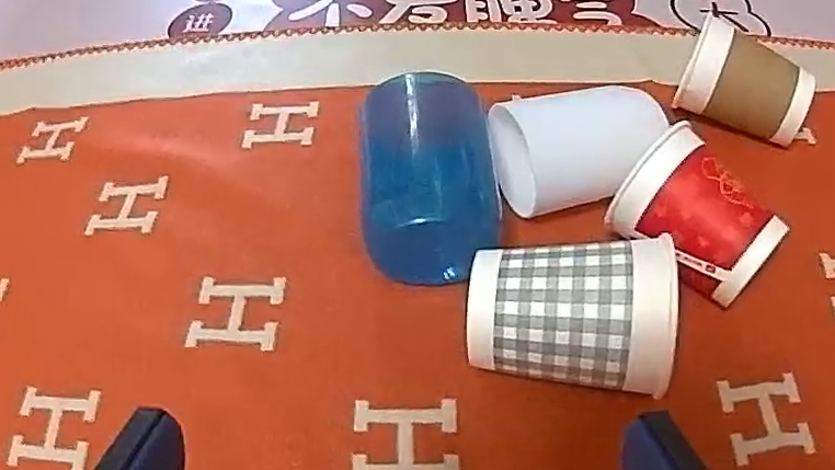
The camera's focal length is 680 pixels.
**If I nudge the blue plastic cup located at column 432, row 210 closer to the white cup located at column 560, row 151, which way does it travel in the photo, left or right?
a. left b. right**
b

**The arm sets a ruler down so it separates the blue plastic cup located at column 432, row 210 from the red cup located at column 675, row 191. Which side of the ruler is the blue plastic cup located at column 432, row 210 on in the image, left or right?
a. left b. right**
a

